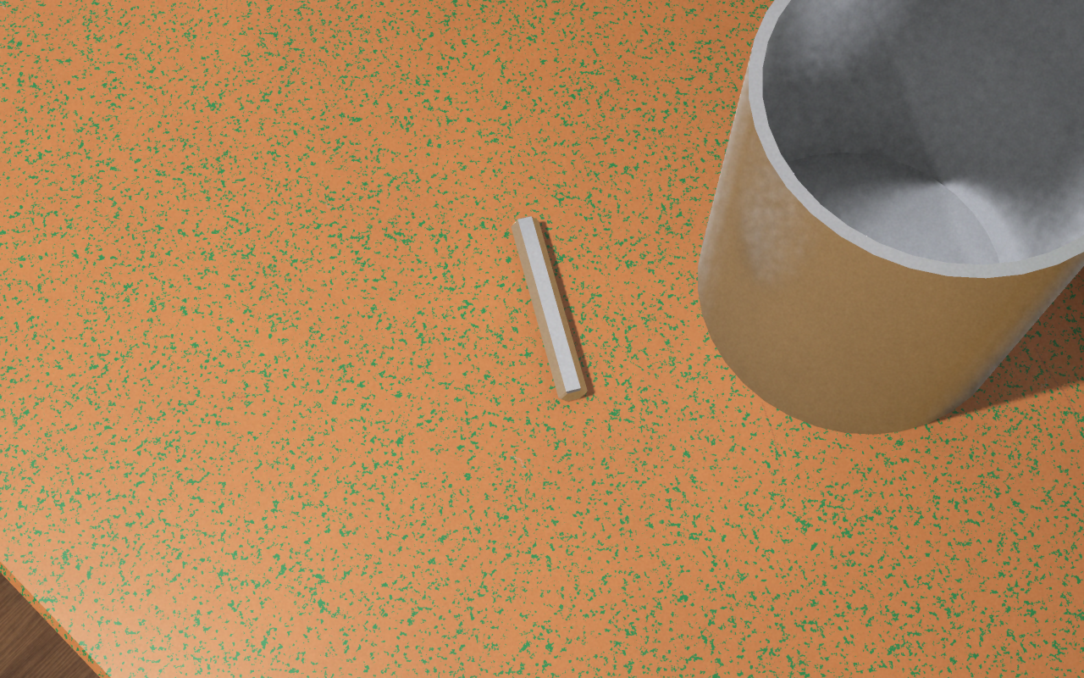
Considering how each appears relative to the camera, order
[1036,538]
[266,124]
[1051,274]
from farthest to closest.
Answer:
[266,124], [1036,538], [1051,274]

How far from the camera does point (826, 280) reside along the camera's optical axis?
290mm

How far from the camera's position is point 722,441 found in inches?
14.05

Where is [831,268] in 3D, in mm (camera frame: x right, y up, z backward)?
(61, 15, -285)

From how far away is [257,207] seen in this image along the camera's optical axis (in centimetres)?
38.4

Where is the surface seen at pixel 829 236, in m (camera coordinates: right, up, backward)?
(0.059, 0.021, -0.275)

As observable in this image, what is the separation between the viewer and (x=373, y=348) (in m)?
0.367

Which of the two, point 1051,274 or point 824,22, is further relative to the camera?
point 824,22

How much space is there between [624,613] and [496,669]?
35mm

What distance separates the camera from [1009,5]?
0.313 m

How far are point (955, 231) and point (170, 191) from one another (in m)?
0.224

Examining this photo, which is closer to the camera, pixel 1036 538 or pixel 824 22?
pixel 824 22

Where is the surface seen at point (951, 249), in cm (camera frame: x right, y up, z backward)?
(11.5, 2.5, -37.5)

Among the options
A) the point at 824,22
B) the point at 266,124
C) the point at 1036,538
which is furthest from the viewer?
the point at 266,124

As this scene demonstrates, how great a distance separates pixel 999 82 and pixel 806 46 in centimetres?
5.1

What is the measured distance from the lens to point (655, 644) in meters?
0.336

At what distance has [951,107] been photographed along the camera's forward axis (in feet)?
1.163

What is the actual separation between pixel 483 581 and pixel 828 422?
0.328 ft

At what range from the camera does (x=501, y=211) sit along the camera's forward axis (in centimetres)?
38.4

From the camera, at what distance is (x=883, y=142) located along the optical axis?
380 millimetres

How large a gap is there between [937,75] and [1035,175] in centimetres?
3.6

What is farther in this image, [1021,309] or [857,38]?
[857,38]

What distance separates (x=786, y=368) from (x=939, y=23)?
92mm
